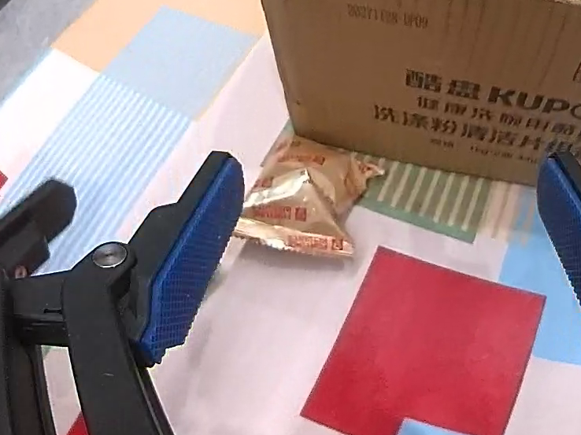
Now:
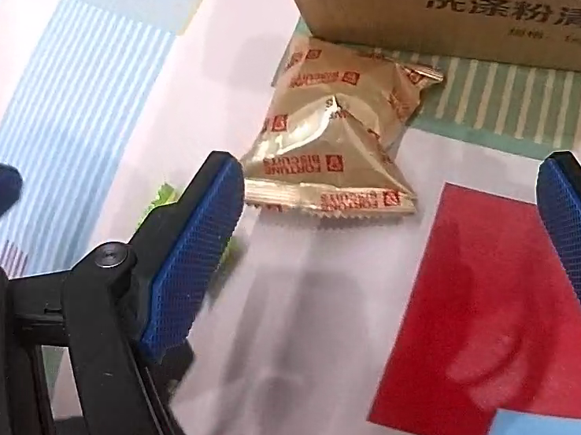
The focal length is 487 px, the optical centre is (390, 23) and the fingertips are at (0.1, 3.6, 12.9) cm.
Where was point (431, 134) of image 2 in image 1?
[372, 212]
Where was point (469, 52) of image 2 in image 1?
[405, 156]
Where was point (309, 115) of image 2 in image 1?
[287, 179]
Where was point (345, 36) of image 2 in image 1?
[319, 137]
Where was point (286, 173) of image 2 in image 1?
[267, 217]
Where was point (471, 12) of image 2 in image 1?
[404, 124]
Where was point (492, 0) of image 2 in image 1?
[417, 115]
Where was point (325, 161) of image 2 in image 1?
[294, 212]
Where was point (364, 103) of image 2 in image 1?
[326, 178]
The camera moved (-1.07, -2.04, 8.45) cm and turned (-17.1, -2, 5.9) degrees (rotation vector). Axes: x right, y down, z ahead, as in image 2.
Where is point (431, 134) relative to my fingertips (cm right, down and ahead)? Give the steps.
Same point in image 1: (372, 212)
Lens distortion: too large to triangulate
Depth by eye ≈ 19.7 cm
Right of the camera = (x − centre x) × depth / focal length = (431 − 390) × 19.7 / 487 = 1.7 cm
Down from the camera = (y − centre y) × depth / focal length = (134 − 23) × 19.7 / 487 = 4.5 cm
Offset = (right, down, depth) − fingertips = (1.7, 4.5, 19.7) − (0.1, 3.6, 12.9) = (1.6, 0.9, 6.8) cm
Between the fingers? no
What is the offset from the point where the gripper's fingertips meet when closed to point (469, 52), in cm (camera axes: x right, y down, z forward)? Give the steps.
Same point in image 1: (405, 156)
Lens distortion: too large to triangulate
Depth by eye ≈ 19.8 cm
Right of the camera = (x − centre x) × depth / focal length = (469 − 390) × 19.8 / 487 = 3.2 cm
Down from the camera = (y − centre y) × depth / focal length = (52 − 23) × 19.8 / 487 = 1.2 cm
Offset = (right, down, depth) − fingertips = (3.2, 1.2, 19.8) − (0.1, 3.6, 12.9) = (3.1, -2.4, 6.9) cm
Between the fingers? no
